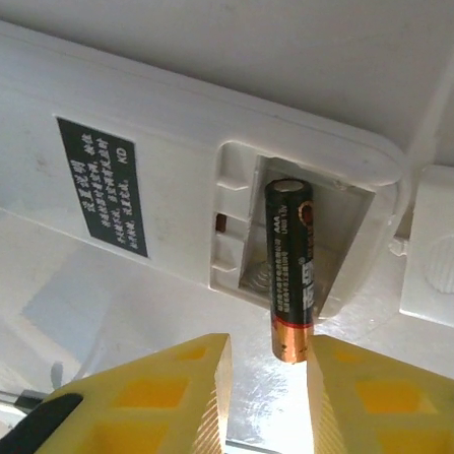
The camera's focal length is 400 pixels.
- Does the ray from the fingers go within 4 centimetres of the remote control? Return JSON.
- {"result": false}
- How far the fingers are from the battery (centimeters)? Return JSON.
- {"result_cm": 2.6}
- How far off is the remote control from whoever took this picture (centimeters)? Return JSON.
- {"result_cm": 7.2}
